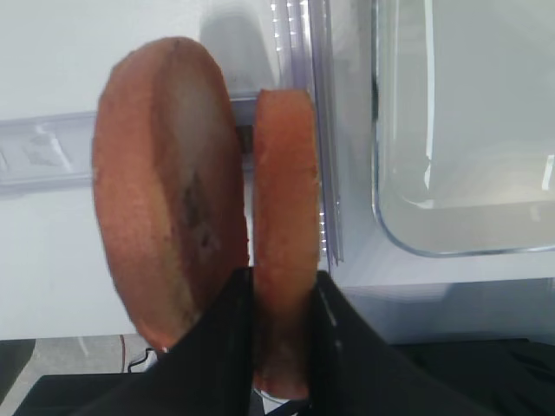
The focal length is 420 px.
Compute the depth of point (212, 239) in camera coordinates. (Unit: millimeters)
120
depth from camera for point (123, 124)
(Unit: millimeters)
94
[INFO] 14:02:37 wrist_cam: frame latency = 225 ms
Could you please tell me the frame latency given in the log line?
The frame latency given in the log line is 225 ms.
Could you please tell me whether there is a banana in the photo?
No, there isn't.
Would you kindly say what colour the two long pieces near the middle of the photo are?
They are orange-brown.
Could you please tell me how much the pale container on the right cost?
I'm sorry, but I can't tell its price from the photo.
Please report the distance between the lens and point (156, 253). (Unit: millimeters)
94
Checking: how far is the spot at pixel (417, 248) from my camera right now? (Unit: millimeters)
180
